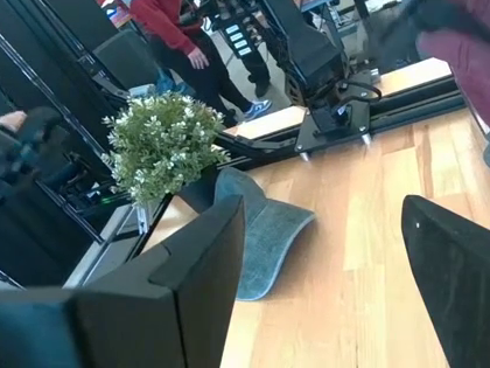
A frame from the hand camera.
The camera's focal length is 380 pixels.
In the direction the fingers point, how far is the cap at x=278, y=220 ahead of the jaws, in centimeters? Return JSON.
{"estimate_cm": 31.7}
Estimate how far the cap at x=278, y=220 sits to the left or right of the gripper tips. Measure in centimeters. Return JSON. Count right as positive.
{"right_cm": -1.7}
